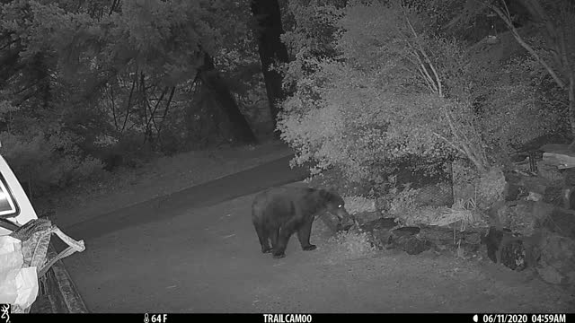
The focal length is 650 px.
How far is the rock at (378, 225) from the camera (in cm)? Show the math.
Opposite edges: (360, 227), (397, 222)
Physical size: about 40.3 cm
Apparent size = sqrt((397 - 360)^2 + (227 - 222)^2) = 37 px
Depth = focal length * physical size / apparent size = 650 * 40.3 / 37 = 708.0 cm
